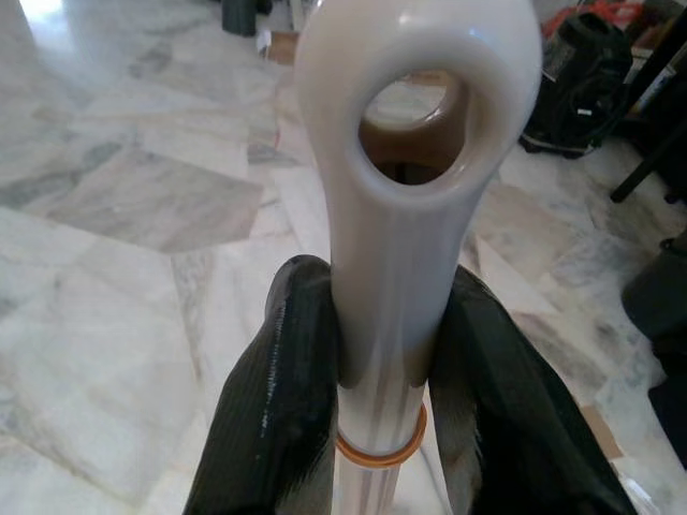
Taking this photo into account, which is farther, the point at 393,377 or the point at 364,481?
the point at 364,481

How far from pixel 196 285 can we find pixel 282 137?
56.6cm

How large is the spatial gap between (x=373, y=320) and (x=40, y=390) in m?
0.905

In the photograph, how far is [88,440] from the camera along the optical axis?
28.59 inches

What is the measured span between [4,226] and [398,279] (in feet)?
3.704

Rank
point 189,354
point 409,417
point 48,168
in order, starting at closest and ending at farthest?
point 409,417
point 189,354
point 48,168

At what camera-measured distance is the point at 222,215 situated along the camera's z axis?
3.507 ft

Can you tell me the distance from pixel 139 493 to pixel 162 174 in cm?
73.0

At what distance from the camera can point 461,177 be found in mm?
60

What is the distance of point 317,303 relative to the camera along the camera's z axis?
7.4 cm

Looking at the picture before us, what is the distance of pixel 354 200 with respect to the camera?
6.0cm

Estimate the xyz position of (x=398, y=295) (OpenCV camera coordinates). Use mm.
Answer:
(8, 6, 69)

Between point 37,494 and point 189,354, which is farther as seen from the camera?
point 189,354

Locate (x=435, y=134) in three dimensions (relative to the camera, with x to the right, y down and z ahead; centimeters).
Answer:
(1.3, -1.9, 6.8)

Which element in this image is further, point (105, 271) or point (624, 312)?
point (624, 312)

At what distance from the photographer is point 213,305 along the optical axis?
91.8 centimetres

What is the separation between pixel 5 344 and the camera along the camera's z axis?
0.795 meters

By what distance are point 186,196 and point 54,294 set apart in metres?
0.359

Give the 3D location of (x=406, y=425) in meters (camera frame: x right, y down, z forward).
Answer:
(0.013, 0.039, 0.101)

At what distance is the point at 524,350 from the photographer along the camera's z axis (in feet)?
0.216

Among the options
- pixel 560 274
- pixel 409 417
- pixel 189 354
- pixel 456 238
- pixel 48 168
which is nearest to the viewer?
pixel 456 238

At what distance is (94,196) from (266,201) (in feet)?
1.303

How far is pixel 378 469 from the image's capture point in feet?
0.366
